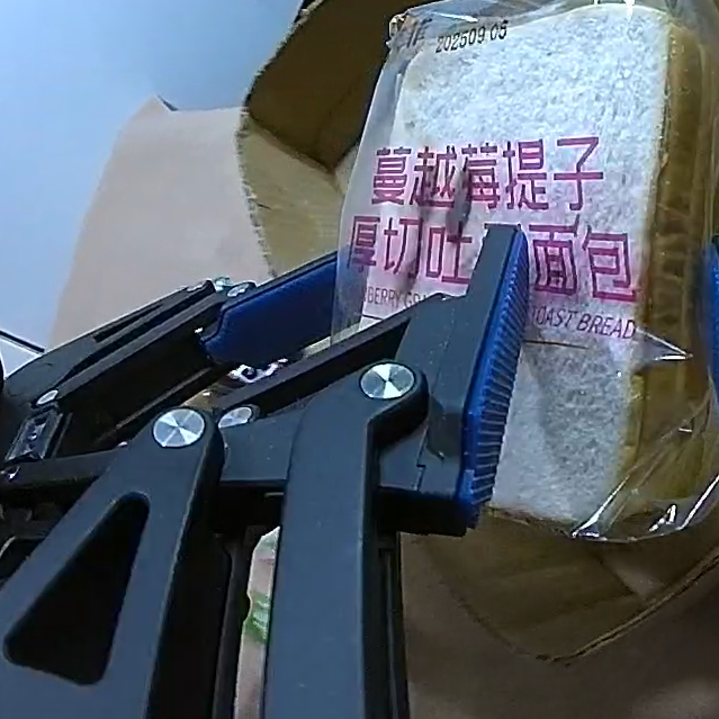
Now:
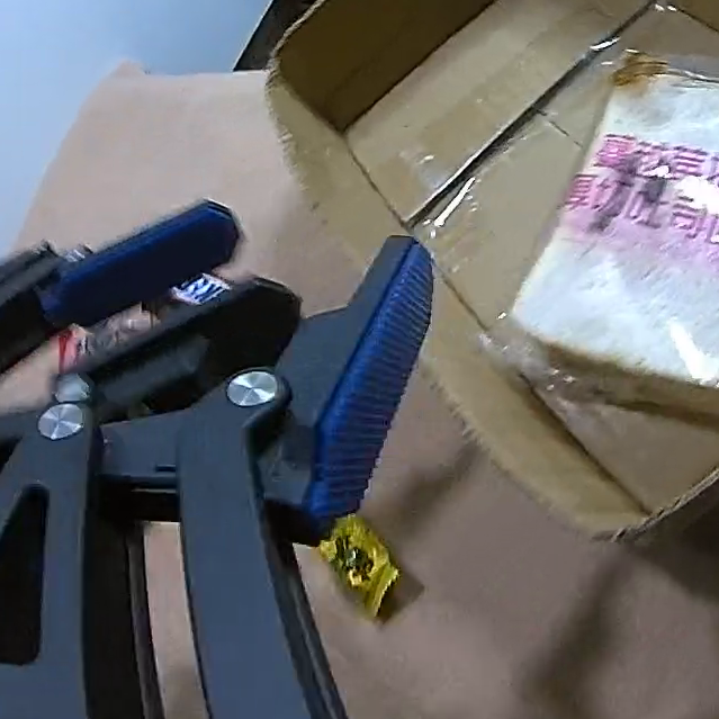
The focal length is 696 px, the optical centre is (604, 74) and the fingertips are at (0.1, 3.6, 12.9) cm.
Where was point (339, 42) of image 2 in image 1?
[310, 78]
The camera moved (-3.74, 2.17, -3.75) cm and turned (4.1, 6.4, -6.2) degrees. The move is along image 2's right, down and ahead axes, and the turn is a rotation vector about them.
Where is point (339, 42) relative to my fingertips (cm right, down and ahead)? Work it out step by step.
Same point in image 1: (310, 78)
Lens distortion: large, but it mostly cancels out here
Without the rotation = (310, 78) rotated by (-4.1, -6.4, 6.2) degrees = (212, 91)
Disparity in x = 212 − 339 = -127 px
Pixels from centre = 212 − 604 = -392 px
Depth = (focal length × move right − pixels from centre × move ahead) ÷ disparity = (696 × (-3.74) − (-392) × (-3.75)) ÷ (-127) = (-2603.04 − 1470) ÷ (-127) = -4073.04 ÷ (-127) = 32.1 cm
Right of the camera ≈ -12.9 cm
Down from the camera ≈ -1.6 cm
Offset = (right, down, depth) − fingertips = (-12.9, -1.6, 32.1) − (0.1, 3.6, 12.9) = (-13.0, -5.2, 19.2) cm
Between the fingers? no
